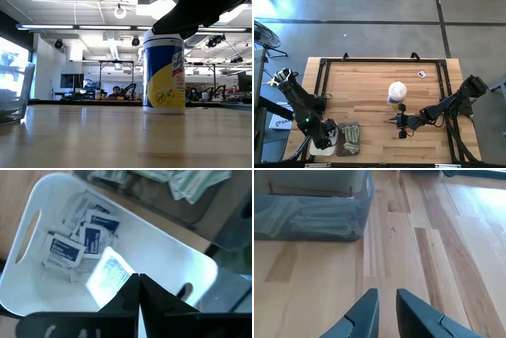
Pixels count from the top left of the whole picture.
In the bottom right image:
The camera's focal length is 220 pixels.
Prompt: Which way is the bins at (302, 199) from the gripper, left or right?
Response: left

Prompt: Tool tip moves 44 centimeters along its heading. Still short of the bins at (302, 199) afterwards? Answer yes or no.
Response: No.

